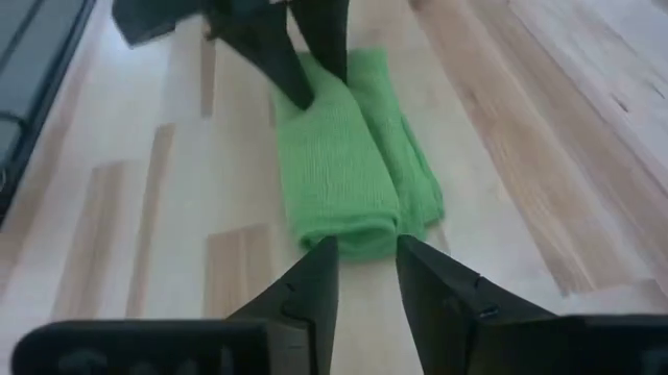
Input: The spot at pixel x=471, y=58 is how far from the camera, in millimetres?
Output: about 256 millimetres
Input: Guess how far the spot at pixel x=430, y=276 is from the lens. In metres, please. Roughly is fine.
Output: about 0.08 metres
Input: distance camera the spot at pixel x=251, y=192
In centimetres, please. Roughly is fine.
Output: about 21 centimetres
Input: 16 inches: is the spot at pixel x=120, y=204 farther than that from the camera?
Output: nope
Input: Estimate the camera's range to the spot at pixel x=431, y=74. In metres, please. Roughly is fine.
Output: about 0.25 metres
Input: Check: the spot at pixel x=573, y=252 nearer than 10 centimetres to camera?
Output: nope
